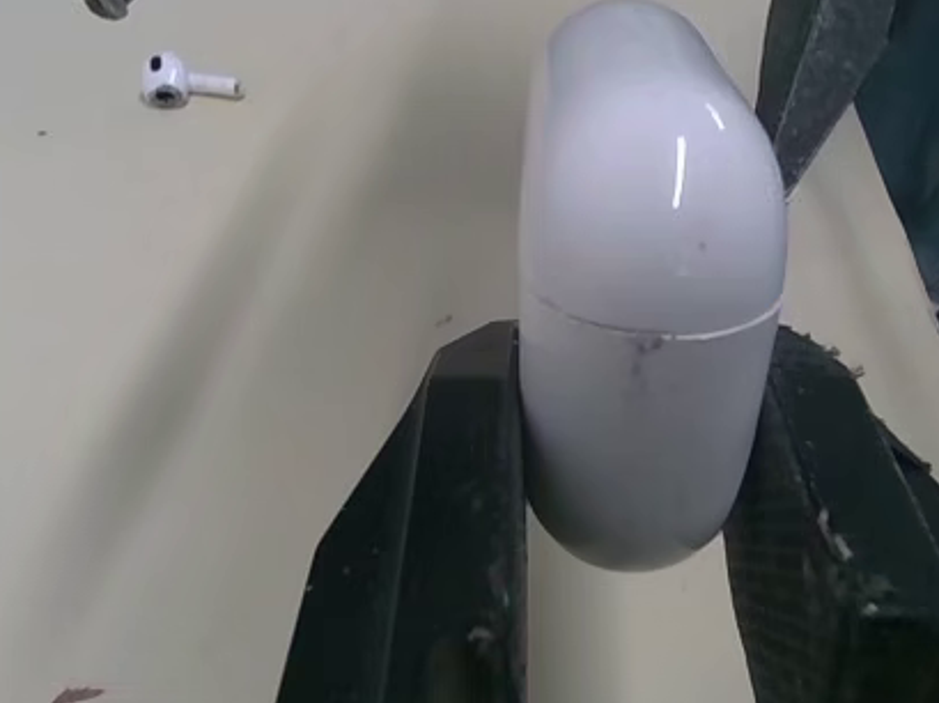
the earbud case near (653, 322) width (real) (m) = 0.02
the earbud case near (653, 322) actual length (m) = 0.05
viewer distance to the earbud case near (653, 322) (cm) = 6
